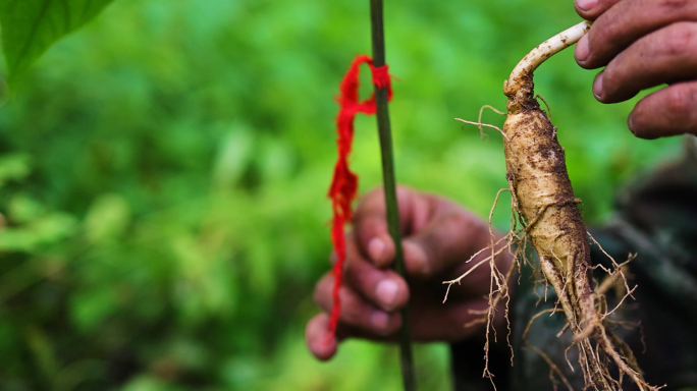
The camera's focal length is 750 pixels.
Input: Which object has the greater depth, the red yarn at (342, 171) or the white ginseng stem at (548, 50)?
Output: The red yarn is further away.
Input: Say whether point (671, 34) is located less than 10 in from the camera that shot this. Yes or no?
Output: No.
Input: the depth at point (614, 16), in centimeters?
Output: It's 32.3 cm away.
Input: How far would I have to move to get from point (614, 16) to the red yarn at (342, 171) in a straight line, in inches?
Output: Around 6.6 in.
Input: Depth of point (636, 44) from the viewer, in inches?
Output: 12.7 in.
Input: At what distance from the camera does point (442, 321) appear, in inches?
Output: Depth: 20.8 in.
